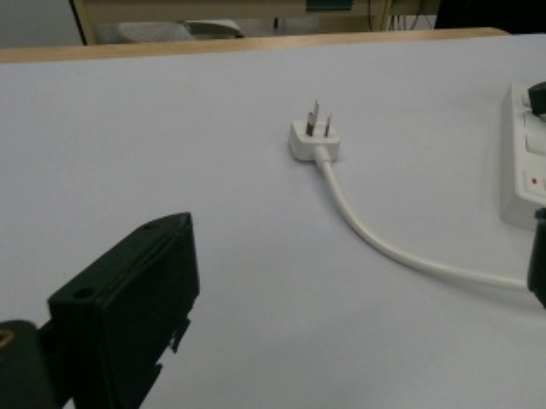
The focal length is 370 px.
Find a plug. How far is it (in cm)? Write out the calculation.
Position in the image: (314, 140)
Opposite edges: (290, 131), (335, 131)
Size in pixels = 335 - 290 = 45 px
Physical size: about 3.5 cm
Depth = focal length * physical size / size in pixels = 370 * 3.5 / 45 = 28.8 cm
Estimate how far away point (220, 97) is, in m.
0.341
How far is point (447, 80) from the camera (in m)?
0.432
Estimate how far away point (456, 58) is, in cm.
49.4
